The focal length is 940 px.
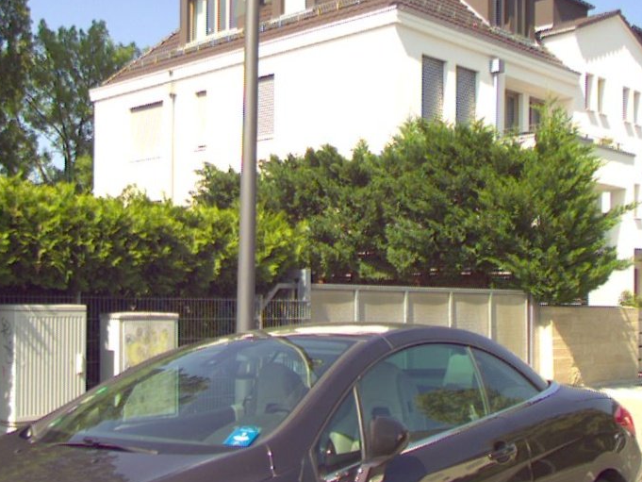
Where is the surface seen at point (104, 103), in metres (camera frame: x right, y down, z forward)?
(-7.17, -4.36, 30.26)

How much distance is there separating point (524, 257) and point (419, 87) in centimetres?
904

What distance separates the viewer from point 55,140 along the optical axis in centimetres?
5761

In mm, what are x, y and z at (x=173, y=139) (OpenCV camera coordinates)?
(-4441, -2925, 27784)

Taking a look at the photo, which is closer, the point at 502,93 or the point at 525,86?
the point at 502,93

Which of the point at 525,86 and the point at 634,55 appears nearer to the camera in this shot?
the point at 525,86

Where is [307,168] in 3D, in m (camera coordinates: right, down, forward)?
(-0.30, -1.30, 17.66)

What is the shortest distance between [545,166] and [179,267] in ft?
24.7

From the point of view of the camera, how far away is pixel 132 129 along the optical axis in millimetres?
29429

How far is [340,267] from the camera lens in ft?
58.6

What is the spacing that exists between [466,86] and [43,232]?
1868 cm

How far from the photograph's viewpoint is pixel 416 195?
52.3 ft

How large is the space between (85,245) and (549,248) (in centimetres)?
889

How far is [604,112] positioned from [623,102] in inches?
58.7

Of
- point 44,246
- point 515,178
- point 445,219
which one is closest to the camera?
point 44,246

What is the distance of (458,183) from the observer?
15.4 m

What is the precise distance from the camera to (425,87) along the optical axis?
2391cm

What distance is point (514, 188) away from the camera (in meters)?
14.9

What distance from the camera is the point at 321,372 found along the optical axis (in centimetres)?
375

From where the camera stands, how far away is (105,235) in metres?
8.65

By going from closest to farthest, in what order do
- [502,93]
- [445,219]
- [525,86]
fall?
[445,219] → [502,93] → [525,86]

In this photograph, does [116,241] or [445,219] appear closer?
[116,241]

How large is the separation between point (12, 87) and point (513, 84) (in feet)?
95.0
